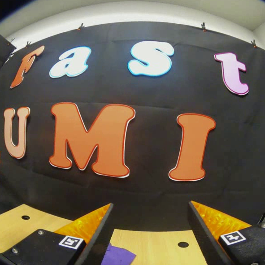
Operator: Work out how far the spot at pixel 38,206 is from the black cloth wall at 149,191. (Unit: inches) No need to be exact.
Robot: Looks like 26 in.
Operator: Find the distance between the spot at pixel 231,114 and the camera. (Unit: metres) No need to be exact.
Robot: Roughly 0.48 m from the viewpoint.
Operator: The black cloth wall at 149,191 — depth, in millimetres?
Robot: Its depth is about 520 mm.
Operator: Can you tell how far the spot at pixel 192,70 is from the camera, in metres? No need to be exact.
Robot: Roughly 0.49 m from the viewpoint.
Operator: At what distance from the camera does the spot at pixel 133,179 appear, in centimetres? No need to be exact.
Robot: Around 52 cm.
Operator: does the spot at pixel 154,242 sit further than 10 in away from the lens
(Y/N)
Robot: Y
